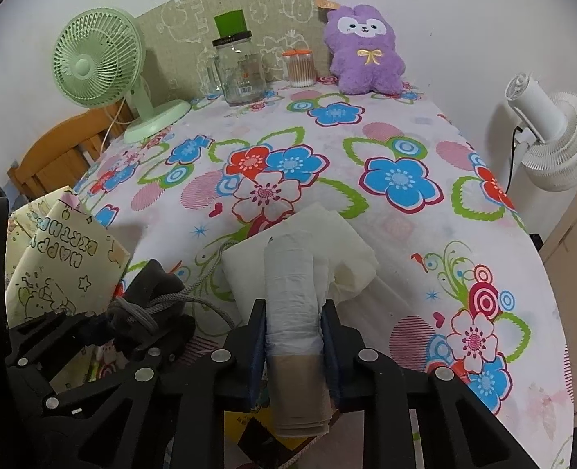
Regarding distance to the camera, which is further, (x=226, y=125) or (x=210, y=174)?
(x=226, y=125)

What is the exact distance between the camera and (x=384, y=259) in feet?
0.553

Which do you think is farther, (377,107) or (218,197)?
(377,107)

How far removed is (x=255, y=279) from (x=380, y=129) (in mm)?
251

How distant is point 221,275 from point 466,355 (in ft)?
0.588

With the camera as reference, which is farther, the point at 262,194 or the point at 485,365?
the point at 262,194

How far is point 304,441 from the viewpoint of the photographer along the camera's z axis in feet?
0.285

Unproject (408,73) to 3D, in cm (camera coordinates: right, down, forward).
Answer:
(27.4, -37.5, 44.8)

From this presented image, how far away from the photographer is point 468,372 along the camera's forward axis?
0.345 feet

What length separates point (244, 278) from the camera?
154mm

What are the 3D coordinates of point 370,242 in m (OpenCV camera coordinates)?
(0.061, 0.006, 0.180)

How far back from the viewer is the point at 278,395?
8.5 cm

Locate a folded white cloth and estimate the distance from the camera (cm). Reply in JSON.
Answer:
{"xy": [336, 230], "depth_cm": 15.6}

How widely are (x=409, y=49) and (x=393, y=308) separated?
0.567 meters

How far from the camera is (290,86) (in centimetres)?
45.6

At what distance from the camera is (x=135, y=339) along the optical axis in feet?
0.359

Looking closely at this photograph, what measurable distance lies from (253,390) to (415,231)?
6.48 inches

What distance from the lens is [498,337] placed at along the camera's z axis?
11.2 cm
